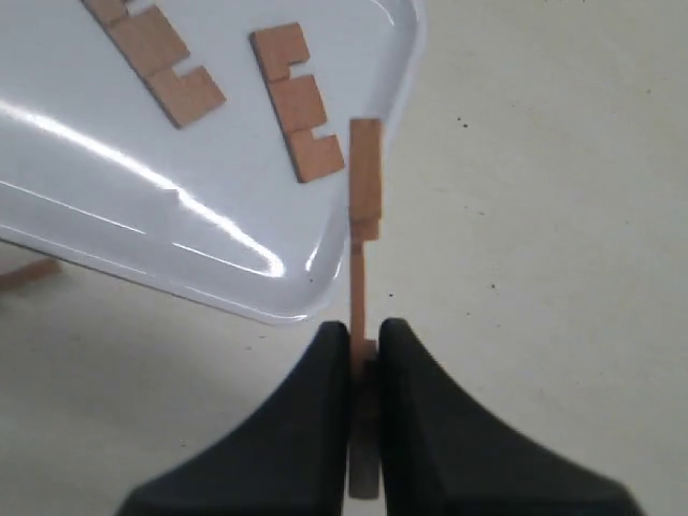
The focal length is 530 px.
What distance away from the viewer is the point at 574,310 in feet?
1.165

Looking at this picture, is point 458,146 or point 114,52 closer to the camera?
point 114,52

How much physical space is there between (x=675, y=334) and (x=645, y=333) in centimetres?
3.7

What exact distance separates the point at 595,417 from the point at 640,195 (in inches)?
6.41

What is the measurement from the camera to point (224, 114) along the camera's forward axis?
250 millimetres

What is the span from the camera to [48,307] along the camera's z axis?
0.212 metres

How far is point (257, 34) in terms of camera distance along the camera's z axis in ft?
0.840

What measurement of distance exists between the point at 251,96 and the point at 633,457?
357mm

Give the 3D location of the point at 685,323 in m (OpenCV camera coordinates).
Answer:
(0.264, 0.067, 0.412)

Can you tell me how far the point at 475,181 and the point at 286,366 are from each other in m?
0.158

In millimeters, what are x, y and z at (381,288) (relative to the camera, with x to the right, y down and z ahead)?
(21, 28, 286)

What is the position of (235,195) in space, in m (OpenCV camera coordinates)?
(-0.050, -0.019, 0.250)

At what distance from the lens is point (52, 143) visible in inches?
8.54

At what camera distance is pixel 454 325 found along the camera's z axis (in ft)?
1.010

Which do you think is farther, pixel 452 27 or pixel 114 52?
pixel 452 27

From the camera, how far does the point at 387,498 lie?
9.7 cm

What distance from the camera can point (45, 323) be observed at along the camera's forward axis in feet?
0.694

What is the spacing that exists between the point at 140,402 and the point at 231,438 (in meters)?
0.176

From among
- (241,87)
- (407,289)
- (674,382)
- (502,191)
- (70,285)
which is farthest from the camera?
(674,382)

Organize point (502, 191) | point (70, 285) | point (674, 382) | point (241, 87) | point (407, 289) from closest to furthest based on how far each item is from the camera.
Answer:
point (70, 285) → point (241, 87) → point (407, 289) → point (502, 191) → point (674, 382)

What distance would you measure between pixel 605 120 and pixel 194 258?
30.3cm

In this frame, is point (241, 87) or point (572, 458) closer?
point (241, 87)

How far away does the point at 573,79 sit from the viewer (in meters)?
0.365
